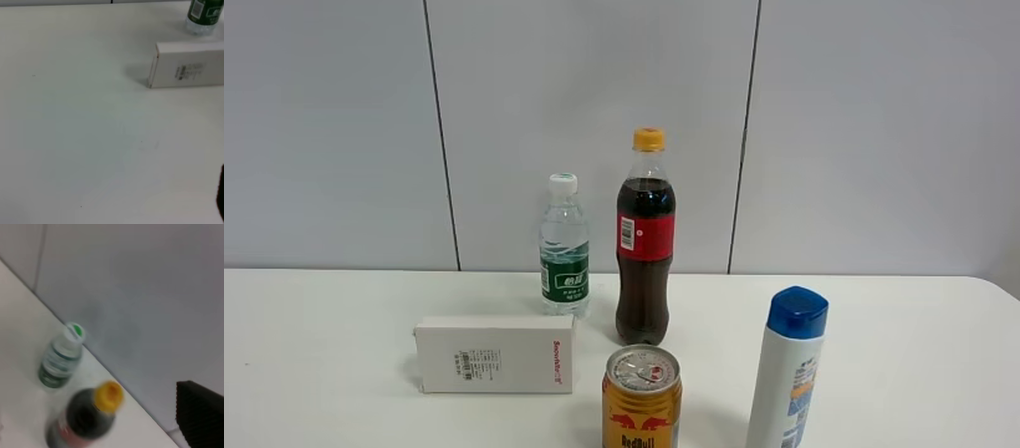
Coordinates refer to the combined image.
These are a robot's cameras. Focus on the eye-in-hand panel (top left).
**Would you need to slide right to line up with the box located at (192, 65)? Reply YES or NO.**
YES

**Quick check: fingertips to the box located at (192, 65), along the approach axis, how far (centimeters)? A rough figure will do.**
About 29 centimeters, forward only.

